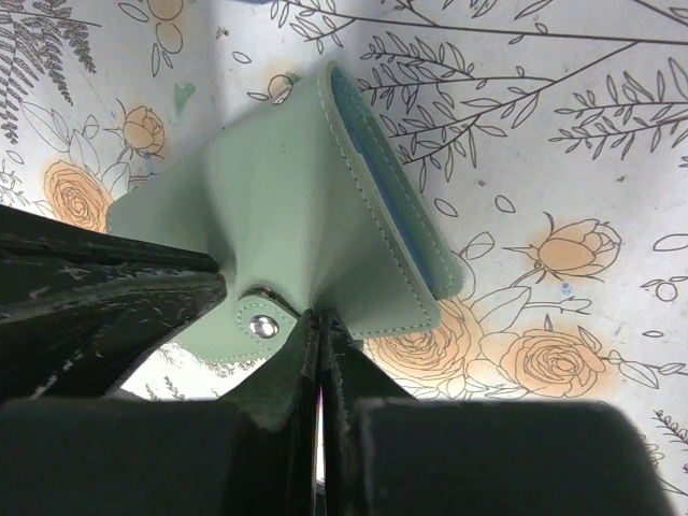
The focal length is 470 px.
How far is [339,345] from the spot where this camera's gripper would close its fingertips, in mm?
39

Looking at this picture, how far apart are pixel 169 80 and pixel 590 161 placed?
0.122m

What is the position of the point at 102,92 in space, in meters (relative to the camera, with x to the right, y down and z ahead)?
(-0.083, -0.057, 0.156)

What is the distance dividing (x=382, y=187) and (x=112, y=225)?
0.103 meters

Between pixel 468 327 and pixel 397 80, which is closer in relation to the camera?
pixel 397 80

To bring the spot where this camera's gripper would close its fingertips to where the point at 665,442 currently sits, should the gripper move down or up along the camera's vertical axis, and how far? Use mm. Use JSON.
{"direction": "down", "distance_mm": 35}

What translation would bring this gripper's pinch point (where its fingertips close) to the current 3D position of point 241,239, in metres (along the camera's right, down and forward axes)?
(-0.024, -0.026, -0.006)

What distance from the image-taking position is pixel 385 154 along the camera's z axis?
0.416 feet

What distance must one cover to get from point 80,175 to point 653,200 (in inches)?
7.54

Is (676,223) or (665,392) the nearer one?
(676,223)

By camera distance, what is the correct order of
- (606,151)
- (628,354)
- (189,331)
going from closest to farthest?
(606,151) < (628,354) < (189,331)

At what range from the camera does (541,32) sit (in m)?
0.103

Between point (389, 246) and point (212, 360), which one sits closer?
point (389, 246)

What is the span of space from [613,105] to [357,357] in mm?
79

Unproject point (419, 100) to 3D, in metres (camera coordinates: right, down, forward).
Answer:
(0.019, -0.040, 0.120)

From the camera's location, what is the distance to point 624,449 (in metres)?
0.032

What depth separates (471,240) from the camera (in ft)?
0.437

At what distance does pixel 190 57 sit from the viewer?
137 mm

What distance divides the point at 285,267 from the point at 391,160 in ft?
0.147

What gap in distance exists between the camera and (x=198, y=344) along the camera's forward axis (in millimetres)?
190

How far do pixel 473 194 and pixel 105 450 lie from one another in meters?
0.113

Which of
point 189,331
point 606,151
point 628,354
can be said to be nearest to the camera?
point 606,151

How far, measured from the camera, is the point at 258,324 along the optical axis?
15.7 cm

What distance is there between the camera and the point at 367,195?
0.120 m

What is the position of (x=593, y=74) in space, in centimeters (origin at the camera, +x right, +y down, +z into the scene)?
(5.5, -4.0, 10.4)

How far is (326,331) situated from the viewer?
122 millimetres

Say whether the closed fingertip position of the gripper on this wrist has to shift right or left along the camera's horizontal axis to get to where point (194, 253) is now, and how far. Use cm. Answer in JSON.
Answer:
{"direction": "left", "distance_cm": 3.9}
